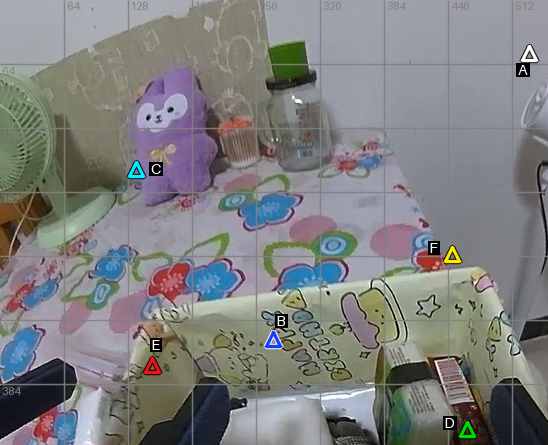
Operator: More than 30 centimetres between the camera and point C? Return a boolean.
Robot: true
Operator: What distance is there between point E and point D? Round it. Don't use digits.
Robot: seventeen centimetres
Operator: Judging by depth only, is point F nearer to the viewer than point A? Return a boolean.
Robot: false
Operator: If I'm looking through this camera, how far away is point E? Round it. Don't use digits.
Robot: twenty centimetres
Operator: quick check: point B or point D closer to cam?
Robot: point D
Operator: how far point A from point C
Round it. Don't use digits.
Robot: seventy-one centimetres
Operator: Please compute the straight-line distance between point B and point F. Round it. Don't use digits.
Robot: seventy-one centimetres
